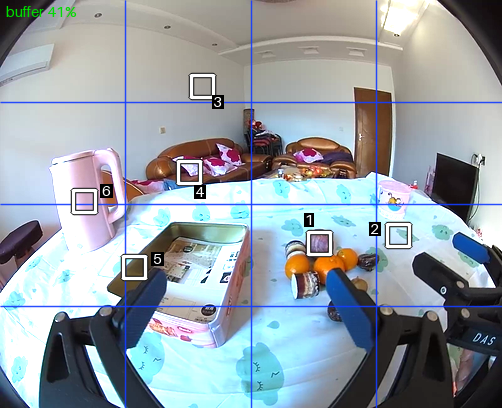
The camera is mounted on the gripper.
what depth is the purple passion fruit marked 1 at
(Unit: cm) 27.2cm
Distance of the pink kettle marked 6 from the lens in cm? 30.0cm
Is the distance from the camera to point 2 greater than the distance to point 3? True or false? false
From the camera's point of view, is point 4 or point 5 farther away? point 4
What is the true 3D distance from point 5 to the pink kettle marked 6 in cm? 21.8cm
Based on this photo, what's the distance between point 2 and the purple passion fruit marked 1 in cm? 23.7cm
